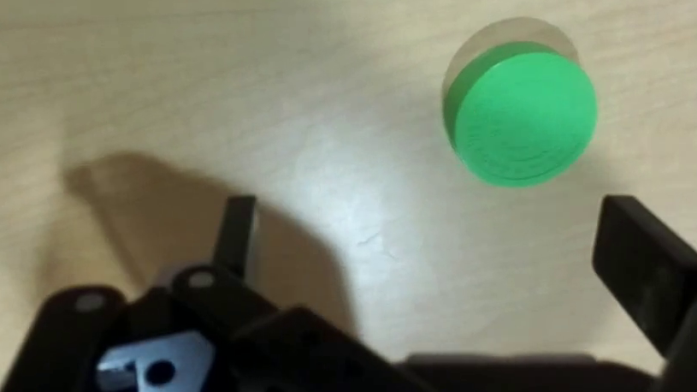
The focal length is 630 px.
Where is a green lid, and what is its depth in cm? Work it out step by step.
Location: (520, 104)
Edges: (467, 166), (572, 61)
Span in the image = √((572 − 467)² + (166 − 61)²) = 148 px
Physical span ≈ 6.7 cm
Distance = focal length × physical span / span in the image = 630 × 6.7 / 148 = 28.5 cm
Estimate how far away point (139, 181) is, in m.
0.31
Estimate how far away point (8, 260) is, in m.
0.32
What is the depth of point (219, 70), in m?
0.29
